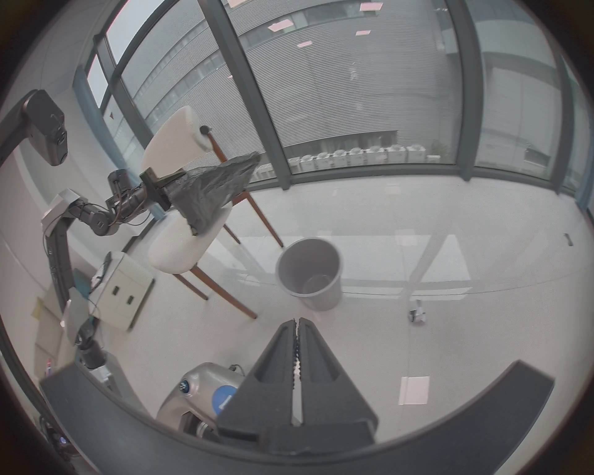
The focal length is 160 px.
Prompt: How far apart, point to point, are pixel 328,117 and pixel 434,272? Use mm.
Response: Looks like 1128 mm.

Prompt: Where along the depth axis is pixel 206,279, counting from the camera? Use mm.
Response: I'd say 467 mm.

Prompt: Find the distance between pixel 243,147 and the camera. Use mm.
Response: Depth: 1231 mm.

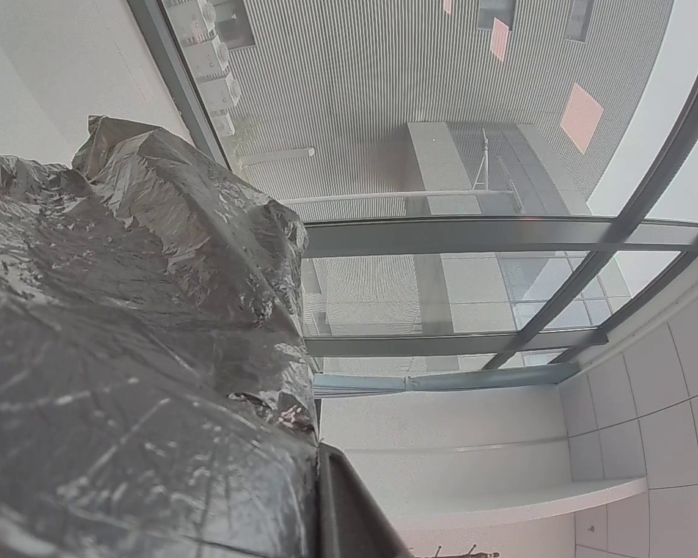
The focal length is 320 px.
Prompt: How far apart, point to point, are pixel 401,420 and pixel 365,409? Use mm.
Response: Looks like 434 mm.

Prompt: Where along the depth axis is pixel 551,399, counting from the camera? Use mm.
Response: I'd say 3500 mm.

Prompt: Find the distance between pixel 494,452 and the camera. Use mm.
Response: Depth: 3200 mm.

